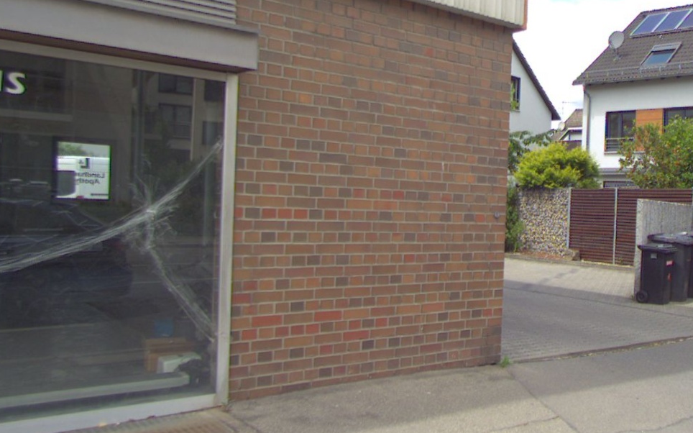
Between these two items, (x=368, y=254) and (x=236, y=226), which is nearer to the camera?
(x=236, y=226)

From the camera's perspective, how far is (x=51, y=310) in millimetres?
8744

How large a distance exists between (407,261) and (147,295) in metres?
5.22

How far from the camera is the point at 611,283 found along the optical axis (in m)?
13.0

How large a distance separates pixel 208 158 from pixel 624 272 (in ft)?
40.3

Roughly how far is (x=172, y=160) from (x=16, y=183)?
35.3ft

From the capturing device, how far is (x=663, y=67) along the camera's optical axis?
26840 millimetres

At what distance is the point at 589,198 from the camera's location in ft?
57.4

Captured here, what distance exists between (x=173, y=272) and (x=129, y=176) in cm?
1098

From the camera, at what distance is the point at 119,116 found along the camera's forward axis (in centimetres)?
1527

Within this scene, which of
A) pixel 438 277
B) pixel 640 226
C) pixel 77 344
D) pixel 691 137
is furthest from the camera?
pixel 691 137

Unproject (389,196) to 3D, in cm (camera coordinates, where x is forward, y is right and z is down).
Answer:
(577, 35, -16)

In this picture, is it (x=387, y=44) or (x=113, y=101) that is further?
(x=113, y=101)

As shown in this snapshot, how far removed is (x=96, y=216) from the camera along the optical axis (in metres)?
15.1

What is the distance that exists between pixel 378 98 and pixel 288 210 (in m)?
1.15

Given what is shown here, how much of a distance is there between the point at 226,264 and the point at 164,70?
1.30 m

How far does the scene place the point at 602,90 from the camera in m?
29.1

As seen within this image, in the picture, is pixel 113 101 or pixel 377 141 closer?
pixel 377 141

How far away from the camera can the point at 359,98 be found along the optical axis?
5573 mm

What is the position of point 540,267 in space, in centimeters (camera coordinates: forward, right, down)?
(1589, 443, 114)

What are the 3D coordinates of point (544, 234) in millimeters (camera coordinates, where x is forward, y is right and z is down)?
(18919, 5390, 483)

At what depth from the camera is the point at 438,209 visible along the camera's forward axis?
6019mm

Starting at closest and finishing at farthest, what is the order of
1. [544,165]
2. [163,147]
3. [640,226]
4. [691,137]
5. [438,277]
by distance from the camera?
[163,147] < [438,277] < [640,226] < [544,165] < [691,137]
